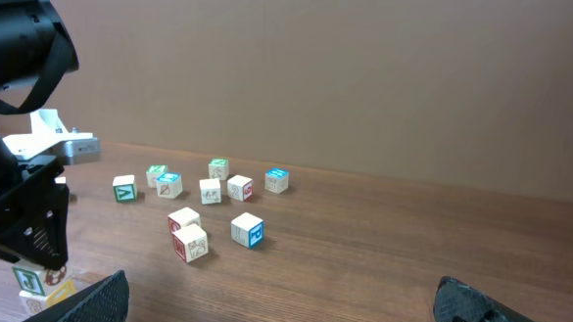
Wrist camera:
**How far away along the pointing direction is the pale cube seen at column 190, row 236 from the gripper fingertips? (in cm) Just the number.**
23.6

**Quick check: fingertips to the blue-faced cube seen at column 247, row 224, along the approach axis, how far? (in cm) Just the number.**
26.5

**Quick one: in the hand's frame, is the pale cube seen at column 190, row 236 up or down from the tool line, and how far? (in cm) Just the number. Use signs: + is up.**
-14.9

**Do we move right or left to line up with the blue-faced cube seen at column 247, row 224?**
left

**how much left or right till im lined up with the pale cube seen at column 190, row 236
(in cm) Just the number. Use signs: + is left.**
10.9

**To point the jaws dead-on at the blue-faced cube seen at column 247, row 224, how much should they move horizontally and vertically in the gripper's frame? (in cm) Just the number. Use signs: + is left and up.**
4.5, -15.1

